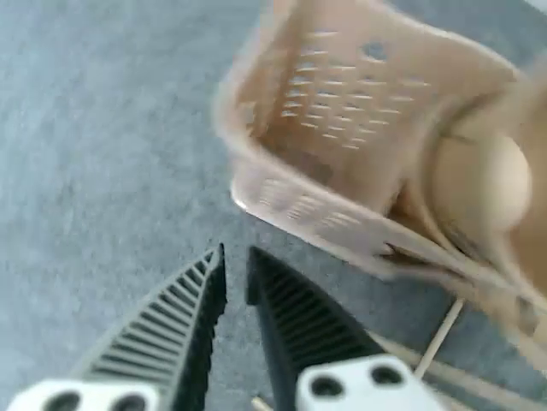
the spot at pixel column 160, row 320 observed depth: 9 cm.
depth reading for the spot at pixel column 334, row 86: 21 cm.
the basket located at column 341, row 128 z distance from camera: 25 cm.
